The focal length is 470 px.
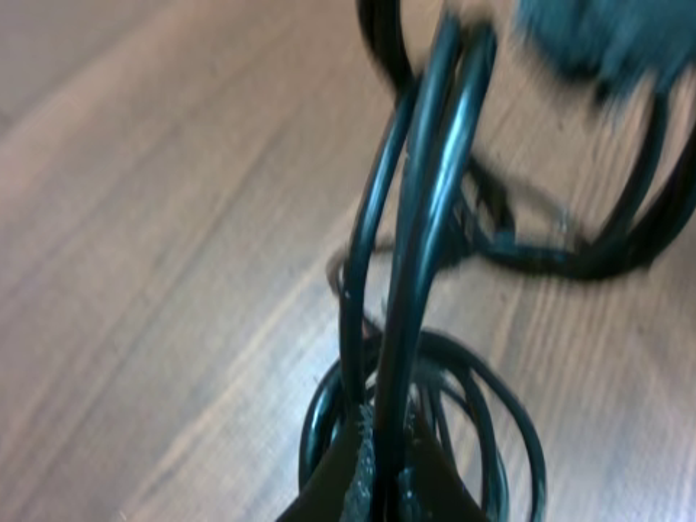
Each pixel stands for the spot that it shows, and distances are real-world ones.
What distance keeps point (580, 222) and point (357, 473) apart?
1.290 ft

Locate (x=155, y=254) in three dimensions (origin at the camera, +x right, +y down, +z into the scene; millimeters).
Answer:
(-167, -6, 430)

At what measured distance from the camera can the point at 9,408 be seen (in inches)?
14.96

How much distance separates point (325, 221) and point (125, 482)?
0.248 m

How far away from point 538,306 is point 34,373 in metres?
0.402

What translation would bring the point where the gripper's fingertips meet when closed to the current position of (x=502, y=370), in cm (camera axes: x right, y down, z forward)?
(10.9, 4.9, 25.2)

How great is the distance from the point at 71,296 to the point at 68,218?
8.4 cm

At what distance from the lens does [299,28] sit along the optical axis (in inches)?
21.83

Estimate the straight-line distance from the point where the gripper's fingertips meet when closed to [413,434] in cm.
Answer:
1.9

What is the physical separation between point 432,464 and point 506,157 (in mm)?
416

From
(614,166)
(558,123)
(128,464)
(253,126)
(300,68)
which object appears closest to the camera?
(128,464)

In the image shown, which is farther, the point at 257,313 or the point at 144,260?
the point at 144,260

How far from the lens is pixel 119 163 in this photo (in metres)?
0.485

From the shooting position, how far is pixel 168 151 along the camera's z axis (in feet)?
1.591

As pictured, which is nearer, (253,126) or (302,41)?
(253,126)

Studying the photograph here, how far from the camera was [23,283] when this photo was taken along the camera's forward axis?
43.1cm

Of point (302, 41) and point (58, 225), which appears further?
point (302, 41)

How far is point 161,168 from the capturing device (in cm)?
47.6

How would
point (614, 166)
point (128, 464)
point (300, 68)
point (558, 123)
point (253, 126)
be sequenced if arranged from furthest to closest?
point (300, 68), point (253, 126), point (558, 123), point (614, 166), point (128, 464)

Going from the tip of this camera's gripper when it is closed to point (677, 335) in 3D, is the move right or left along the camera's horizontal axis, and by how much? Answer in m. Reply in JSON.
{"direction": "right", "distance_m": 0.248}

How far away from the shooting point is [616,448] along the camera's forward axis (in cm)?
31.1

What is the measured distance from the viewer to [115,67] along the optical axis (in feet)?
1.814

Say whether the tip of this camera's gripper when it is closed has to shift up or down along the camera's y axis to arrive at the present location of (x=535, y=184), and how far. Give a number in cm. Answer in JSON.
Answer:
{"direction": "up", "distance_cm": 10.4}

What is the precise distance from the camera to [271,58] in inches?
21.05

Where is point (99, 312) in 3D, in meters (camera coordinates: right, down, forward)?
(-0.204, 0.043, 0.410)

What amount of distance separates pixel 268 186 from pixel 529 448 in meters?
0.314

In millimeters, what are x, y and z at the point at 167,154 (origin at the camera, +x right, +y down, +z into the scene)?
(-177, -105, 484)
